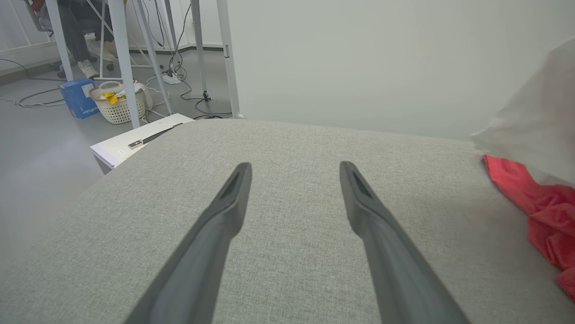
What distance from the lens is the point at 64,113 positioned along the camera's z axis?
120.4 cm

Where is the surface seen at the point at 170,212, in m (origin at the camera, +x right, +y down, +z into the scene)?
(-0.120, 0.052, 0.228)

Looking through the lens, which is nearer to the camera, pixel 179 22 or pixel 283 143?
pixel 283 143

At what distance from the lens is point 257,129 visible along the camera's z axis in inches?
14.92

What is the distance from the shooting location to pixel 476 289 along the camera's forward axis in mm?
167

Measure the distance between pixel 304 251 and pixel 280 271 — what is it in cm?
2.6

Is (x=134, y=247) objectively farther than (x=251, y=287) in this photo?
Yes

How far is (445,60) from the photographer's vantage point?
0.46m

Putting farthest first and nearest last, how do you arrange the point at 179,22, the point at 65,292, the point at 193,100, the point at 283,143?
1. the point at 179,22
2. the point at 193,100
3. the point at 283,143
4. the point at 65,292

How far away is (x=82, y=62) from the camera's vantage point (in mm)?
1584

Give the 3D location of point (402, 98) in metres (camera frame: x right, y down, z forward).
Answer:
(0.282, -0.156, 0.532)

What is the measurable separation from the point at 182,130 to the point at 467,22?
1.939 ft

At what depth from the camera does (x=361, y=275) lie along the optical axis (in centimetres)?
17.7

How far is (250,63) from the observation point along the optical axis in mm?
579

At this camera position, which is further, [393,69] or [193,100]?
[193,100]

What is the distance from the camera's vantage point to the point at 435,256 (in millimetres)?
189

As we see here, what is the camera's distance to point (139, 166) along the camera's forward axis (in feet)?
0.99

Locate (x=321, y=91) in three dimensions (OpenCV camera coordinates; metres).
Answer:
(0.090, -0.184, 0.574)

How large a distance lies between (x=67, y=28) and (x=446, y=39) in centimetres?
225.0

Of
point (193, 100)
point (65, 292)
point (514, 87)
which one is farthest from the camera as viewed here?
point (193, 100)

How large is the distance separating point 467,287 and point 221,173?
26.1 centimetres

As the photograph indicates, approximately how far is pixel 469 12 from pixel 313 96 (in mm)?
358

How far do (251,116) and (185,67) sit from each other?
5.299 ft
